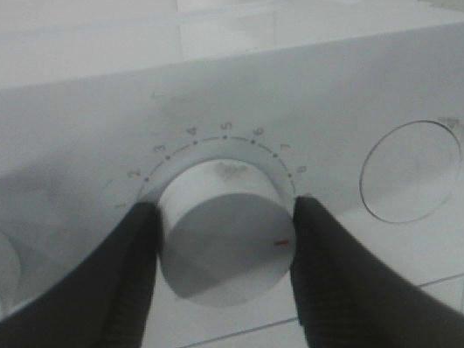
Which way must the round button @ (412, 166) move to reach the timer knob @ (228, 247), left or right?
left

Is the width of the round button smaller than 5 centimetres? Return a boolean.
True

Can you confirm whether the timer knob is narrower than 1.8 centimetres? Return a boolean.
False

